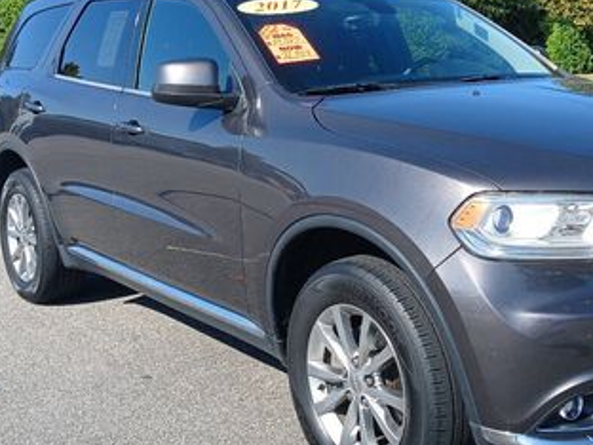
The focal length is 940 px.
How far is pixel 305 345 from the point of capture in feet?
11.3

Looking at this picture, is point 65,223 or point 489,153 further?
point 65,223

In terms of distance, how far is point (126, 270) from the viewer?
4778 millimetres

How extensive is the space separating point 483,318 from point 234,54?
1.76 m

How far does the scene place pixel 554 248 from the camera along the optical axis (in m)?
2.73

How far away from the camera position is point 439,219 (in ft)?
9.29

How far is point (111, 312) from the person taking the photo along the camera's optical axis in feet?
18.8

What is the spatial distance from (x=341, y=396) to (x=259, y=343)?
0.56m

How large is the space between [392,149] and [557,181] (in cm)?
58

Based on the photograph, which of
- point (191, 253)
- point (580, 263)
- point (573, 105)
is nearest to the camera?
point (580, 263)

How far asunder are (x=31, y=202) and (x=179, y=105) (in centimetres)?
212

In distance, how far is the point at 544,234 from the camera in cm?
274

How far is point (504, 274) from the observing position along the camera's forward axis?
107 inches

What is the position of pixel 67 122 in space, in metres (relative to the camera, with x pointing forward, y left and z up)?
(5.15, 1.23, 0.54)

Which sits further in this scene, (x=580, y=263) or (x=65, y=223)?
(x=65, y=223)

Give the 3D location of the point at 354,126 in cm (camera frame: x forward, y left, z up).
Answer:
(330, -21, 34)

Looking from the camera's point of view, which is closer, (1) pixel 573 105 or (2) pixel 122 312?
(1) pixel 573 105

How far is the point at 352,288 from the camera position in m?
3.14

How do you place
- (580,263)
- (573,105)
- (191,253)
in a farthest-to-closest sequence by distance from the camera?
1. (191,253)
2. (573,105)
3. (580,263)

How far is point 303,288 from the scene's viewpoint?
3.46 meters

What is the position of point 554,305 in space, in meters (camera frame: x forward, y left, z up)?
(2.68, -0.74, -0.24)

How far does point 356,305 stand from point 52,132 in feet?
9.18

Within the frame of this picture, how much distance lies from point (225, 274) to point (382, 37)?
4.31 ft
